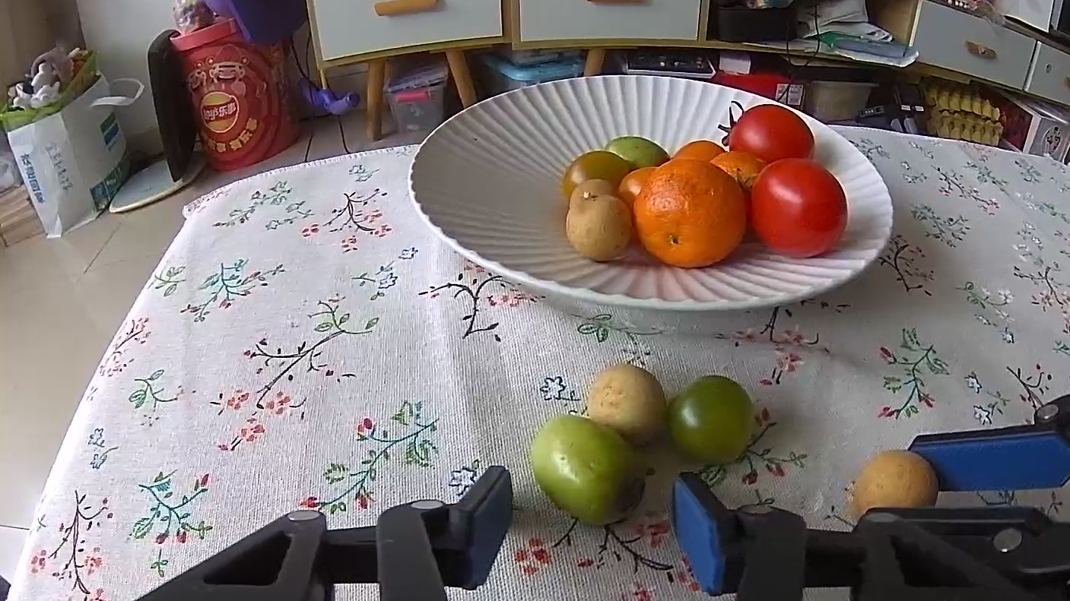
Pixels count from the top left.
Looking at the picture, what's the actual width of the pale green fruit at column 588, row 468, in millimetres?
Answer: 33mm
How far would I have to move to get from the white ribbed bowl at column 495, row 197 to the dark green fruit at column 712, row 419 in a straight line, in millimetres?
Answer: 133mm
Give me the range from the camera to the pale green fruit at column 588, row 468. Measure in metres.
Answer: 0.145m
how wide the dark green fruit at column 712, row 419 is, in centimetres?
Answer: 2.6cm
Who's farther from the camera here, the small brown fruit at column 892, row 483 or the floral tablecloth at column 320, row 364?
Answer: the floral tablecloth
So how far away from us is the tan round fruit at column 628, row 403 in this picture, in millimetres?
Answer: 162mm
